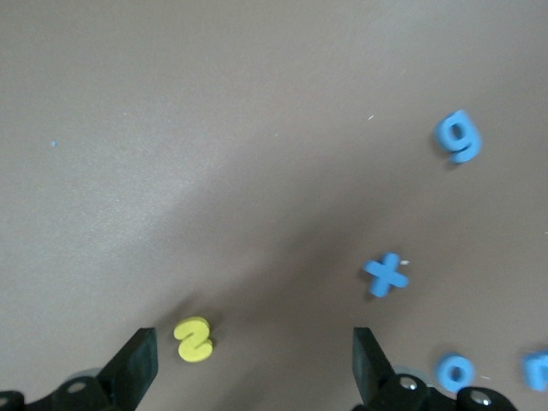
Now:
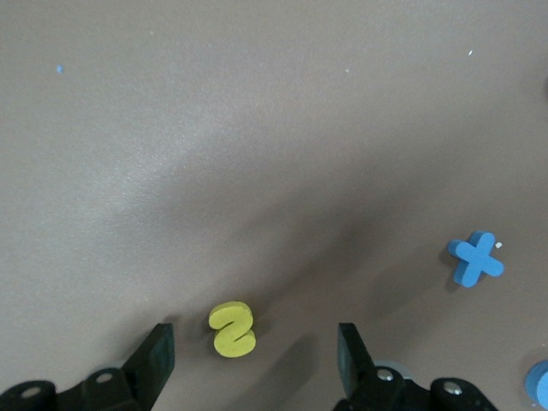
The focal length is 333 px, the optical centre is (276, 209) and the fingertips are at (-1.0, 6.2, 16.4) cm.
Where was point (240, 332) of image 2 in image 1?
[199, 341]
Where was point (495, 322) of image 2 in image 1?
[405, 324]
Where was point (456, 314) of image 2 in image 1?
[374, 319]
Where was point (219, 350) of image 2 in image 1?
[183, 356]
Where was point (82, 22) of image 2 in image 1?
[71, 109]
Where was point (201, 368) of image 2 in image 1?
[169, 371]
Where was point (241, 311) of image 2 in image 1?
[199, 324]
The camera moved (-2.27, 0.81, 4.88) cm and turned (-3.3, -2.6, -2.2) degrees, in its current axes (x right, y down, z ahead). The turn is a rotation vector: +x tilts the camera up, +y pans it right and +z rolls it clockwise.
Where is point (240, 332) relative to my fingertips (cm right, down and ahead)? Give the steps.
In image 1: (199, 341)
Lens distortion: small
Corrected for the turn = (199, 341) rotated by (3.3, 2.6, 2.2) degrees = (212, 315)
Parallax in x = 212 - 240 = -28 px
Pixels from centre = 212 - 276 = -64 px
Depth = (focal length · move right - pixels from centre · move ahead) / parallax = (333 · (-2.27) - (-64) · 4.88) / (-28) = (-755.91 - (-312.32)) / (-28) = -443.59 / (-28) = 15.8 cm
Right of the camera = (x - centre x) · depth / focal length = (240 - 276) · 15.8 / 333 = -1.7 cm
Down from the camera = (y - centre y) · depth / focal length = (332 - 209) · 15.8 / 333 = 5.8 cm
Offset = (right, down, depth) - fingertips = (-1.7, 5.8, 15.8) - (-1.0, 6.2, 16.4) = (-0.7, -0.4, -0.6) cm
Between the fingers? yes
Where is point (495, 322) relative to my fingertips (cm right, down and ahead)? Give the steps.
In image 1: (405, 324)
Lens distortion: small
Corrected for the turn = (405, 324) rotated by (3.3, 2.6, 2.2) degrees = (416, 310)
Parallax in x = 416 - 495 = -79 px
Pixels from centre = 416 - 276 = 140 px
Depth = (focal length · move right - pixels from centre · move ahead) / parallax = (333 · (-2.27) - 140 · 4.88) / (-79) = (-755.91 - 683.2) / (-79) = -1439.11 / (-79) = 18.2 cm
Right of the camera ≈ 12.1 cm
Down from the camera ≈ 6.3 cm
Offset = (right, down, depth) - fingertips = (12.1, 6.3, 18.2) - (-1.0, 6.2, 16.4) = (13.1, 0.1, 1.8) cm
Between the fingers? no
